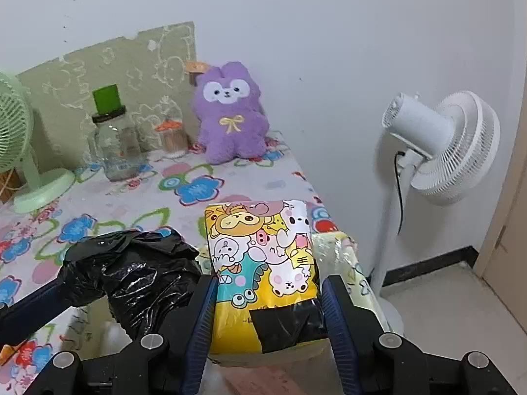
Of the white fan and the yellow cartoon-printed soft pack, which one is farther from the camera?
the white fan
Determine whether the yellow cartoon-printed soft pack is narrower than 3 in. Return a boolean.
true
